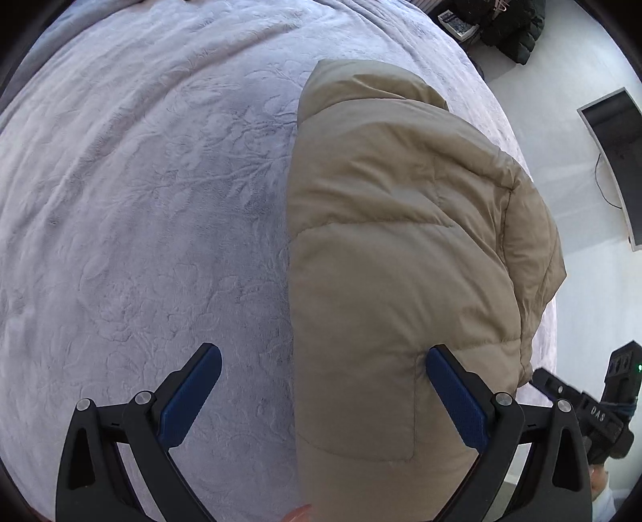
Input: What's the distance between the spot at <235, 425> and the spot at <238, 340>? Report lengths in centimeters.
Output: Somewhere around 7.3 cm.
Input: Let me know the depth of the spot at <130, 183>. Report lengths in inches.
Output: About 7.0 in from the camera.
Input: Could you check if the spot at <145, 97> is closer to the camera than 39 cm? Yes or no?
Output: Yes.
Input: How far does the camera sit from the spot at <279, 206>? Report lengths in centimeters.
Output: Maybe 23.2 cm.
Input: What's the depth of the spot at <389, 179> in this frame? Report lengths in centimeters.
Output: Approximately 13.6 cm.
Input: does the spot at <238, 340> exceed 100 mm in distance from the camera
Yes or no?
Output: Yes.
